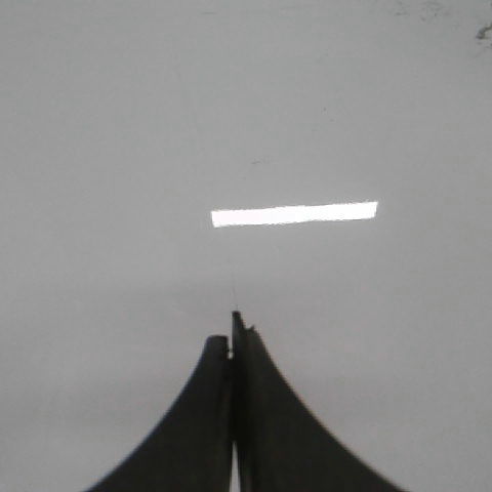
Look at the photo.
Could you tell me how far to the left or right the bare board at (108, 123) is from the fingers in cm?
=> Left 8.2 cm.
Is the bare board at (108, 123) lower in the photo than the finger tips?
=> No.
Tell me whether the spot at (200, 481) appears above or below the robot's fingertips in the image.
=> Below.
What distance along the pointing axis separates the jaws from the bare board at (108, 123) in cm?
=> 23.6 cm.
